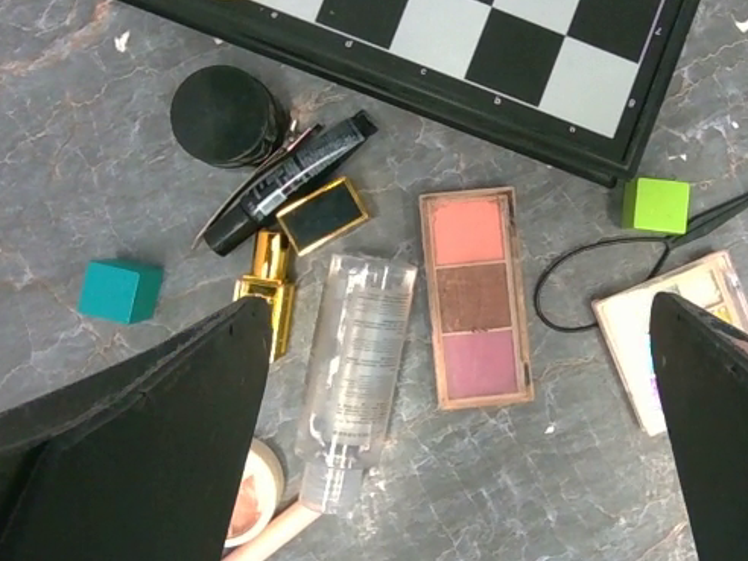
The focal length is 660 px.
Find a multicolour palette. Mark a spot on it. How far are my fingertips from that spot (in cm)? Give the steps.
Where the fingertips would meet: at (457, 310), depth: about 14.9 cm
Multicolour palette: at (467, 218), depth: about 32.4 cm
Ahead = object depth - fingertip depth = 32.4 - 14.9 = 17.5 cm
Right of the fingertips: about 0.2 cm
Down from the fingertips: about -2.4 cm
Distance = sqrt(ahead^2 + right^2 + down^2) = sqrt(17.5^2 + 0.2^2 + (-2.4)^2) = 17.7 cm
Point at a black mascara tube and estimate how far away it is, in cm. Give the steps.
Pixel: (324, 151)
Opposite edges: (208, 245), (366, 117)
Apparent size = sqrt((366 - 208)^2 + (245 - 117)^2) = 203 px
Actual size: about 9.7 cm
Distance from the camera = focal length * actual size / apparent size = 660 * 9.7 / 203 = 31.5 cm
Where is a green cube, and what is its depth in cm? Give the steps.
Pixel: (122, 283)
Opposite edges: (114, 321), (126, 261)
Apparent size = sqrt((126 - 114)^2 + (321 - 261)^2) = 61 px
Actual size: about 2.8 cm
Distance from the camera = focal length * actual size / apparent size = 660 * 2.8 / 61 = 30.3 cm
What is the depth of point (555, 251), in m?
0.330
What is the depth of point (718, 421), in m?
0.108
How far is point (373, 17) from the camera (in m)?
0.292
